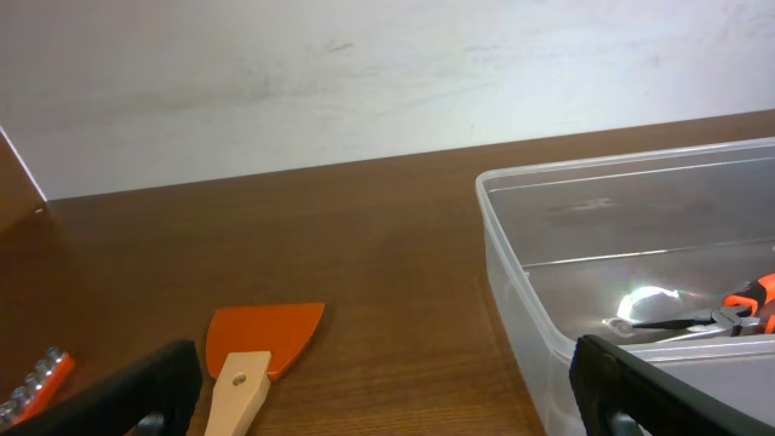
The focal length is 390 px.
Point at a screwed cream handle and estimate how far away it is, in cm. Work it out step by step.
Pixel: (240, 389)
Edges: (213, 389), (264, 399)
Apparent size = √((264 - 213)² + (399 - 389)²) = 52 px
Physical size ≈ 3.6 cm
Depth = focal length × physical size / apparent size = 390 × 3.6 / 52 = 27.0 cm
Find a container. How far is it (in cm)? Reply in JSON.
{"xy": [631, 235], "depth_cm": 35.1}
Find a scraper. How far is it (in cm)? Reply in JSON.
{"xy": [259, 334], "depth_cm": 31.3}
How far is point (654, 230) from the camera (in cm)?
34.9
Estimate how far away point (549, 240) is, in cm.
35.4
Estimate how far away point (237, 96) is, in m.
0.564
